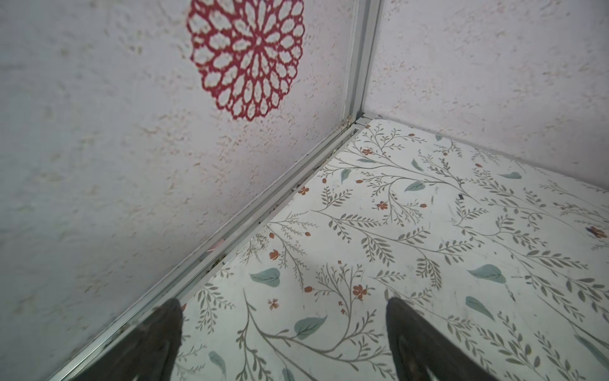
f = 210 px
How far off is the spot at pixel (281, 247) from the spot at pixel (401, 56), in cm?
37.5 cm
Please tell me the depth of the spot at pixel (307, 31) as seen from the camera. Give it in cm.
29.1 cm
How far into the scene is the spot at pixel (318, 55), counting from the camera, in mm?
326 mm
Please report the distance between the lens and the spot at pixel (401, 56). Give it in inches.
14.9 in
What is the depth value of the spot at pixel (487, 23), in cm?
29.1 cm
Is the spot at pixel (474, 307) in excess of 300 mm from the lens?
No
